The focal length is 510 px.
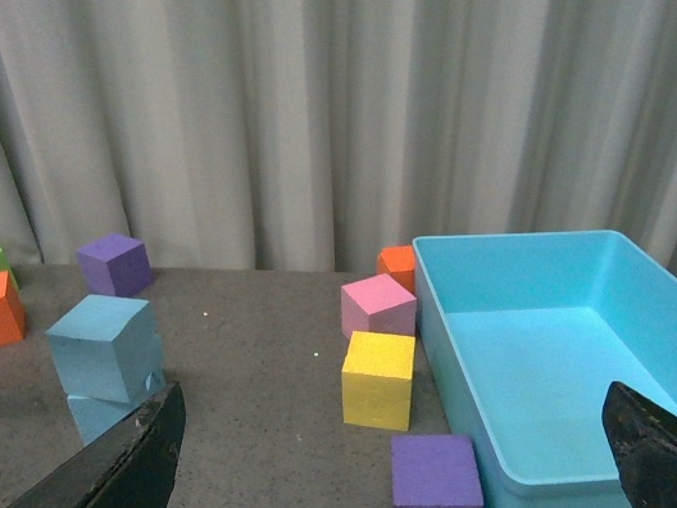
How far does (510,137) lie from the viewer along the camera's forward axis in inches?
24.45

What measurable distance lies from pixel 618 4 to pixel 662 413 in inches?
24.59

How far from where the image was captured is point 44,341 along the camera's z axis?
0.577 m

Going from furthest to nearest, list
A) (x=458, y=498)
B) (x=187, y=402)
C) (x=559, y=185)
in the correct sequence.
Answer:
1. (x=559, y=185)
2. (x=187, y=402)
3. (x=458, y=498)

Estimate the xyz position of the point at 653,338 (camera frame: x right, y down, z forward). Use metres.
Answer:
(0.316, 0.084, 0.502)

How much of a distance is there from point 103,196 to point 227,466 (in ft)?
1.384

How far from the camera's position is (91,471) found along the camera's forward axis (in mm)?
73

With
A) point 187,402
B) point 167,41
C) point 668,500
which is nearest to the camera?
point 668,500

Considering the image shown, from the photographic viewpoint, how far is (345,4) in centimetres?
60.1

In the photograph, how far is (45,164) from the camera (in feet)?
2.108

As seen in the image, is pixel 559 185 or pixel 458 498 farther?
pixel 559 185

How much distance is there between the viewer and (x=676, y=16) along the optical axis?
57.4cm

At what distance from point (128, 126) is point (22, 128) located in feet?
0.404

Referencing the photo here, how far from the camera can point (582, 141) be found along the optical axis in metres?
0.649

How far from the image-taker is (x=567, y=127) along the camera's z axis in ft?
2.161

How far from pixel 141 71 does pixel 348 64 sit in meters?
0.247

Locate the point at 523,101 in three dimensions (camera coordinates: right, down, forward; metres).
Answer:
(0.214, -0.175, 0.597)

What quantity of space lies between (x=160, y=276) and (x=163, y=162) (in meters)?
0.157

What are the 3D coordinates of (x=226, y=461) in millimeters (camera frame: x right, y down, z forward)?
(-95, 176, 424)

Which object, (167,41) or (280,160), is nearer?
(167,41)

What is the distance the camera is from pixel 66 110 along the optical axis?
2.020 ft

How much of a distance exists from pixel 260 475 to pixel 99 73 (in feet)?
1.664

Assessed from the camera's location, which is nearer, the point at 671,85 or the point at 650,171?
the point at 671,85
